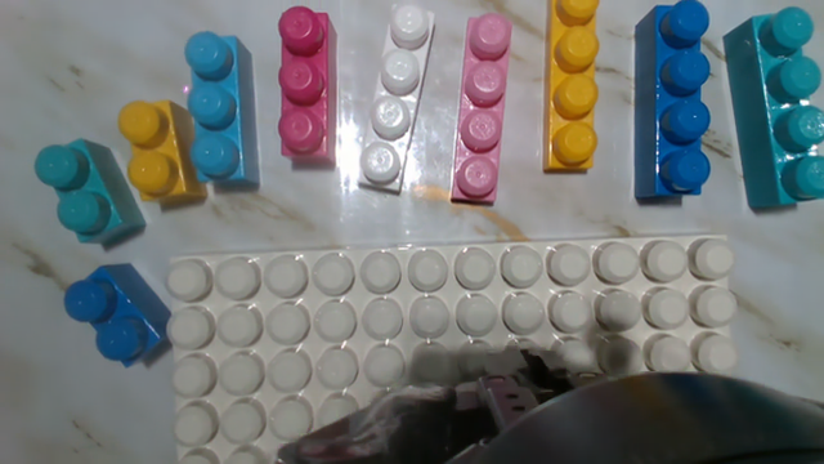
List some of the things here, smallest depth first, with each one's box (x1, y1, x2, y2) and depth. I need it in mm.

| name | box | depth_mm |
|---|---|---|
| pink toy brick | [278, 6, 337, 166] | 368 |
| blue toy brick | [185, 32, 259, 187] | 369 |
| blue toy brick | [35, 139, 145, 245] | 370 |
| blue toy brick | [64, 264, 170, 367] | 375 |
| blue toy brick | [635, 0, 711, 198] | 376 |
| yellow toy brick | [118, 101, 207, 206] | 378 |
| blue toy brick | [724, 8, 824, 209] | 386 |
| yellow toy brick | [543, 0, 599, 171] | 388 |
| white building block baseplate | [359, 4, 435, 193] | 390 |
| pink toy brick | [451, 14, 512, 204] | 391 |
| white building block baseplate | [167, 236, 738, 464] | 395 |

